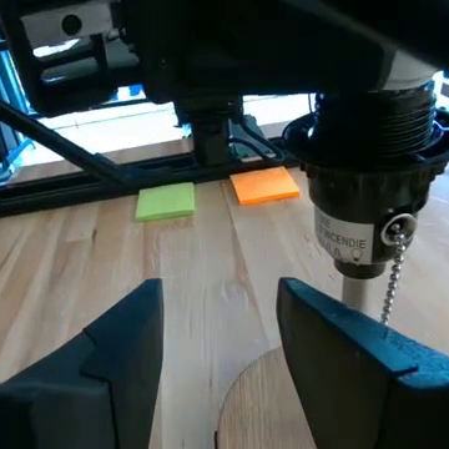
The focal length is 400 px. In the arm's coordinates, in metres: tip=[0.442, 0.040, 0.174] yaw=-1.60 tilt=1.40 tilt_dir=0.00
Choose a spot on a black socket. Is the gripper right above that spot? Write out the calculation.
Black socket: pixel (368, 187)
Where the gripper would land: below the image
Gap right in the image ≈ 0.061 m
Gap up in the image ≈ 0.058 m
Image right, in the arm's axes = (cos(yaw), sin(yaw)) = (cos(-1.60), sin(-1.60)) = (-0.029, -1.000)
Image up, in the arm's axes = (-sin(yaw), cos(yaw)) = (1.000, -0.029)
Move = gap right * image right + gap up * image up = 0.061 * (-0.029, -1.000) + 0.058 * (1.000, -0.029) = (0.056, -0.063) m
New position = tip + move = (0.442, 0.040) + (0.056, -0.063) = (0.498, -0.023) m
Distance to move = sqrt(0.056^2 + (-0.063)^2) = 0.084 m
Lined up (within 0.02 m)? 0.084 >= 0.02, so no
